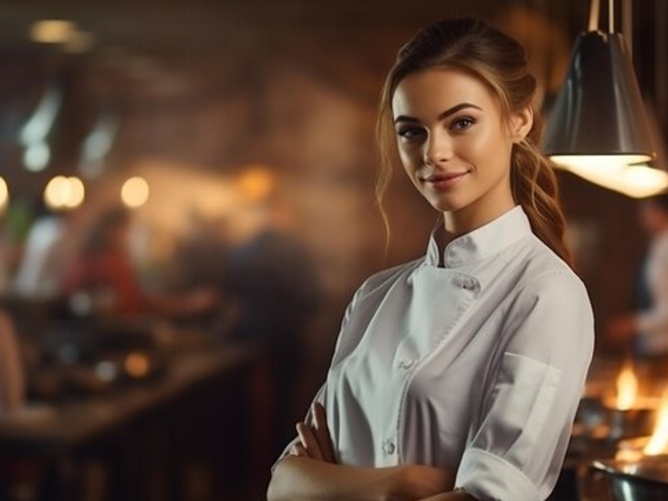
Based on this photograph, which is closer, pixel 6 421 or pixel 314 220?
pixel 6 421

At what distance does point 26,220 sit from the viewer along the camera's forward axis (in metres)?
14.0

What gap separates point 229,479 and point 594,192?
3639mm

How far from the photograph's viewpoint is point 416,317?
6.87ft

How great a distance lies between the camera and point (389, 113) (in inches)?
86.3

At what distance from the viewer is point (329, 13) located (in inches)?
494

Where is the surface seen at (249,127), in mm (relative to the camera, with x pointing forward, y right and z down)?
(12871, -710, -1041)

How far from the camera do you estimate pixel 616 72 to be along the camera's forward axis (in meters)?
2.80

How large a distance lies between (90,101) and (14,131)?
802mm

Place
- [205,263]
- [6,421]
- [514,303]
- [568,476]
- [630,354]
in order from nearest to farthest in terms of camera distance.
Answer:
1. [514,303]
2. [568,476]
3. [6,421]
4. [630,354]
5. [205,263]

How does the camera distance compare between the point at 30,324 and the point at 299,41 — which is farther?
the point at 299,41

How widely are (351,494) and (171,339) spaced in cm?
757

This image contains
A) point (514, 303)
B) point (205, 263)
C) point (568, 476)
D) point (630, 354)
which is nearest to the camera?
point (514, 303)

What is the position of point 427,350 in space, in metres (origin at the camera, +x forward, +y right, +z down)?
(2.02, 0.12, 0.13)

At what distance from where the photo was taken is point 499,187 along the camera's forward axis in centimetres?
209

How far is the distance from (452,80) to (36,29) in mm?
11323

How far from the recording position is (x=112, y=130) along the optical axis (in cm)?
1289

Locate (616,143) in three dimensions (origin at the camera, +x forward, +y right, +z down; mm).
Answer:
(2698, 497, -188)

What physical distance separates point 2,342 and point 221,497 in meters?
4.63

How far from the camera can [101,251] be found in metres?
11.3

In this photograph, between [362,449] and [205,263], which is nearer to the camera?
[362,449]

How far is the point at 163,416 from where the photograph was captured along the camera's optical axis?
8165 mm

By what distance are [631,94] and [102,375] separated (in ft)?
16.4
